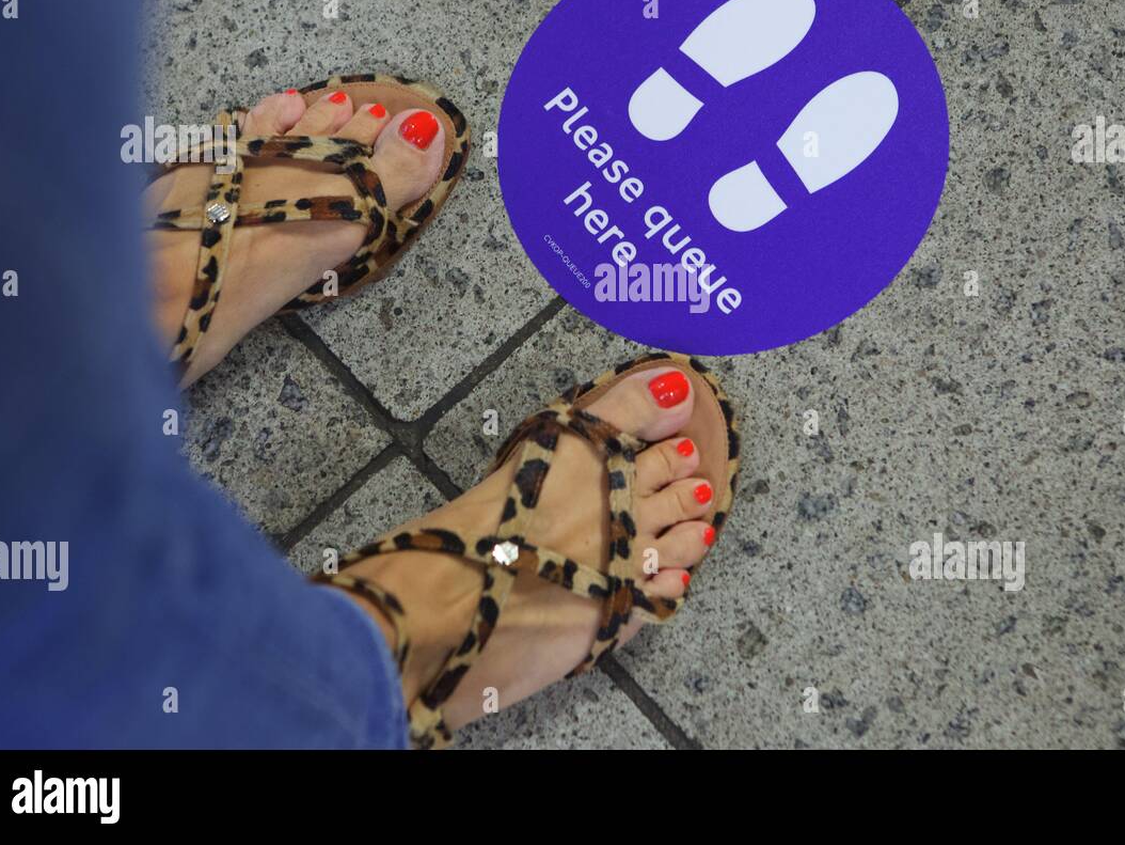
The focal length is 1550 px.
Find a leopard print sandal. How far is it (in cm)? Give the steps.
Location: (542, 561)
Opposite edges: (397, 664), (717, 390)
Apparent size = √((717 - 397)² + (664 - 390)²) = 421 px
Real size ≈ 18.6 cm
Distance from the camera = focal length × real size / apparent size = 1550 × 18.6 / 421 = 68.5 cm
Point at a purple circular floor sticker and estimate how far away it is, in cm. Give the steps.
Location: (723, 142)
Opposite edges: (503, 188), (944, 100)
Apparent size = √((944 - 503)² + (188 - 100)²) = 450 px
Real size ≈ 21.4 cm
Distance from the camera = focal length × real size / apparent size = 1550 × 21.4 / 450 = 73.7 cm
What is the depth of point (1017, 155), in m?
0.732
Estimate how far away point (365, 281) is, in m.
0.746
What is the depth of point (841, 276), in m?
0.729
